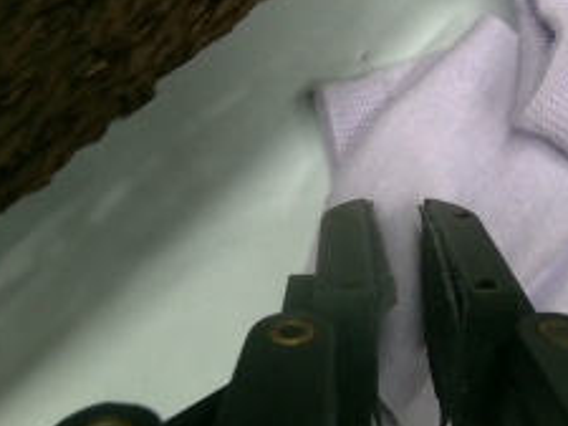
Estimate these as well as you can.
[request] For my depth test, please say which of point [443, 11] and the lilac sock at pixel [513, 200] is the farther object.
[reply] Point [443, 11]
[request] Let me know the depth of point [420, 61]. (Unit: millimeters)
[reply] Roughly 122 mm
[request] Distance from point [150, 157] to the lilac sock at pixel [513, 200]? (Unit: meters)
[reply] Roughly 0.077 m
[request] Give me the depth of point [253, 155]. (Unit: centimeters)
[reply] Roughly 12.3 cm
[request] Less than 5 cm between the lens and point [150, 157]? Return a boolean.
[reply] False
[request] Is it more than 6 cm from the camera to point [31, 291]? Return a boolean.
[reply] True
